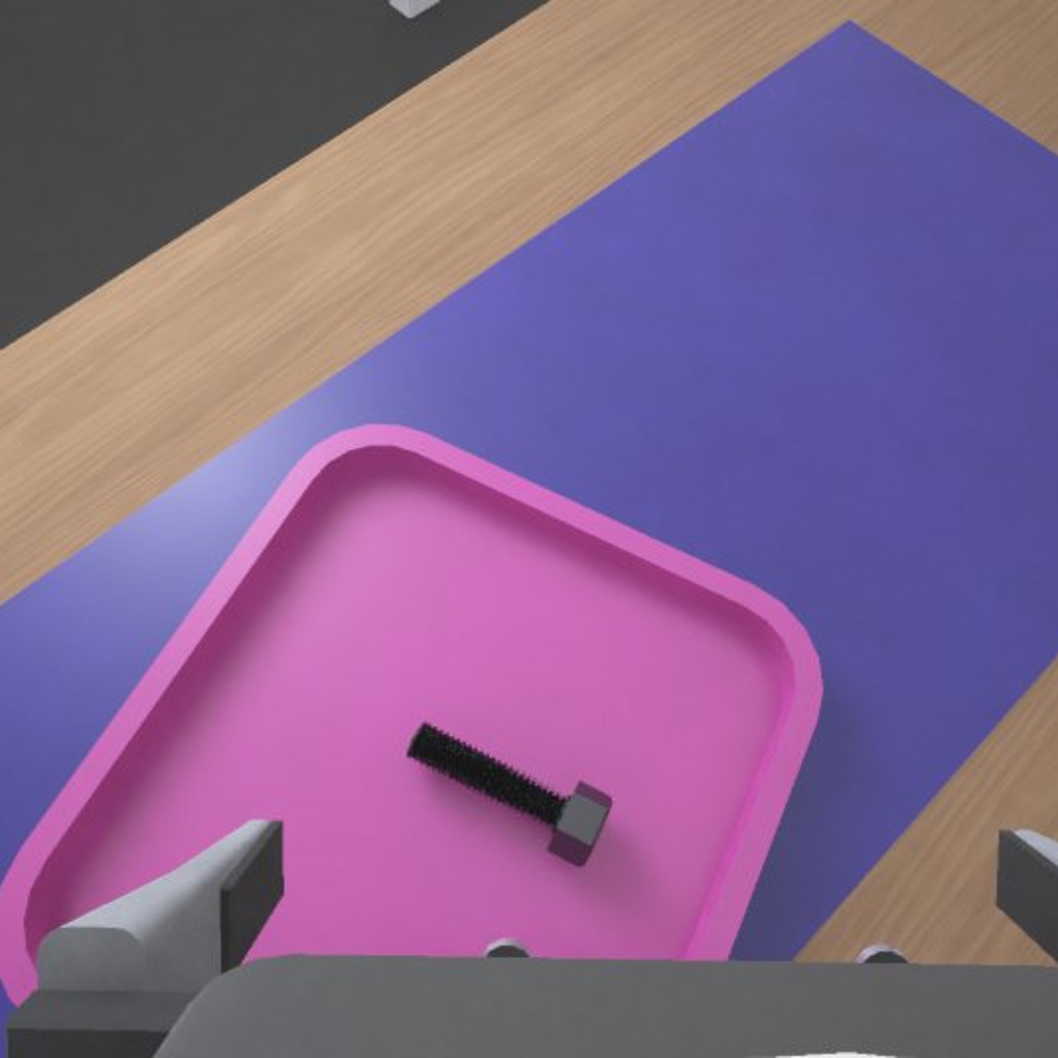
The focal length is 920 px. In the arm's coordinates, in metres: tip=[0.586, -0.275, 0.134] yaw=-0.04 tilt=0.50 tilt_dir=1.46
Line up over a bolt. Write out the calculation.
Bolt: pixel (518, 792)
Spot straight below the gripper: (569, 913)
Gap right in the picture ≈ -0.015 m
Gap up in the picture ≈ 0.030 m
Picture right, in the arm's axes = (cos(yaw), sin(yaw)) = (cos(-0.04), sin(-0.04)) = (0.999, -0.040)
Picture up, in the arm's axes = (-sin(yaw), cos(yaw)) = (0.040, 0.999)
Move = gap right * picture right + gap up * picture up = -0.015 * (0.999, -0.040) + 0.030 * (0.040, 0.999) = (-0.014, 0.031) m
Goal = tip + move = (0.586, -0.275) + (-0.014, 0.031) = (0.572, -0.244) m
Distance to move = sqrt((-0.014)^2 + 0.031^2) = 0.034 m
Lined up already (within 0.02 m)? 0.034 >= 0.02, so no
